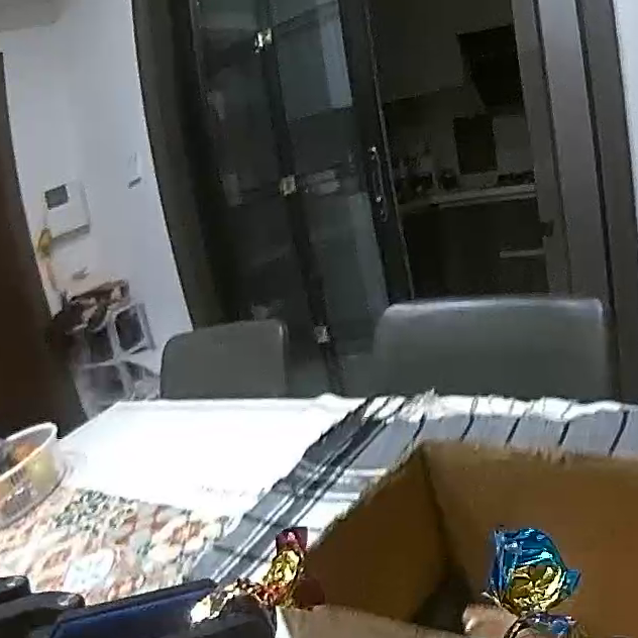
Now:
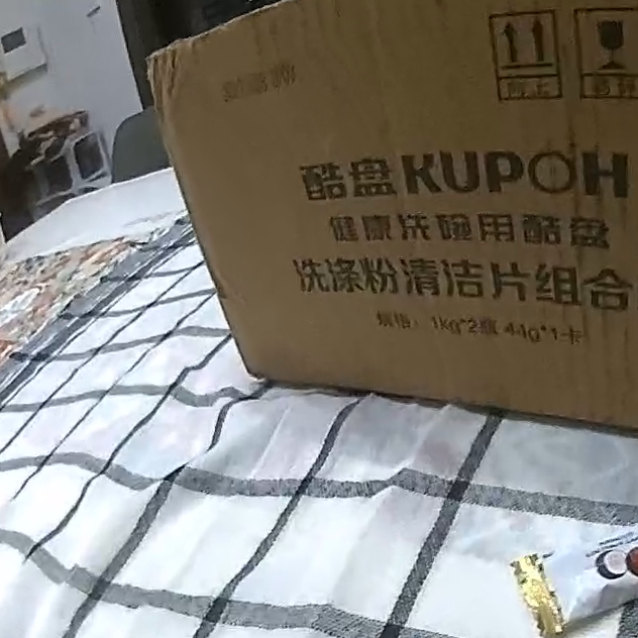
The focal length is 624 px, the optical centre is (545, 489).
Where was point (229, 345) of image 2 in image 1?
out of view
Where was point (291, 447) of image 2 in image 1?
out of view
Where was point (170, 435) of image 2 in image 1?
out of view
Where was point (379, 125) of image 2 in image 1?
out of view
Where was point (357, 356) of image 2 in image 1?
out of view
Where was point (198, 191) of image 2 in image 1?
out of view
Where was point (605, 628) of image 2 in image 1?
out of view
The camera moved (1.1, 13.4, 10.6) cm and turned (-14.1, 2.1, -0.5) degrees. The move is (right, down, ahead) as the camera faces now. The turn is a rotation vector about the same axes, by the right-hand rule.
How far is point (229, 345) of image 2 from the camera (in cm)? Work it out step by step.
Same point in image 1: out of view, so can't triangulate
Estimated depth ≈ 28.2 cm
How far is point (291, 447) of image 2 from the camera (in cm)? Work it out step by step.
Same point in image 1: out of view, so can't triangulate
Estimated depth ≈ 21.9 cm
